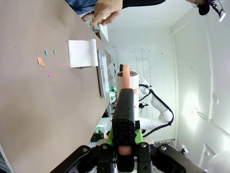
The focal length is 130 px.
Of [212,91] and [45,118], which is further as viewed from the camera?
[212,91]

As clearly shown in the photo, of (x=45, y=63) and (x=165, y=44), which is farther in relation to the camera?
(x=165, y=44)

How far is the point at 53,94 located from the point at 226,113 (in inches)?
97.89

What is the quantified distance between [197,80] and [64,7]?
3.064m

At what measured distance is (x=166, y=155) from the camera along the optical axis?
0.082 m

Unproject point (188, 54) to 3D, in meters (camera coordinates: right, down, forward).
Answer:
(1.870, -0.859, 2.879)

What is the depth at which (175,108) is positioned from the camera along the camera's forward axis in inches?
157.79

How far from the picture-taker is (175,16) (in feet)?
8.977

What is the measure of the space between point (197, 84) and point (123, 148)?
317.1 cm

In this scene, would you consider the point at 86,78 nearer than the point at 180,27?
Yes

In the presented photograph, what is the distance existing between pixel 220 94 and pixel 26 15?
264.7 cm

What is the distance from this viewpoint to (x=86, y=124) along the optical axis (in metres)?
0.566

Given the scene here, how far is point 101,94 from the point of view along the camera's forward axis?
3.031 feet

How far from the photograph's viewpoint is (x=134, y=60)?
3952 millimetres

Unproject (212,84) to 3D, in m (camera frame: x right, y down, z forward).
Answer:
(1.893, -0.069, 2.042)

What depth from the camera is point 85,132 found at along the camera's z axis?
0.530m

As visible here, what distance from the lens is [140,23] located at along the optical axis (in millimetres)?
3470
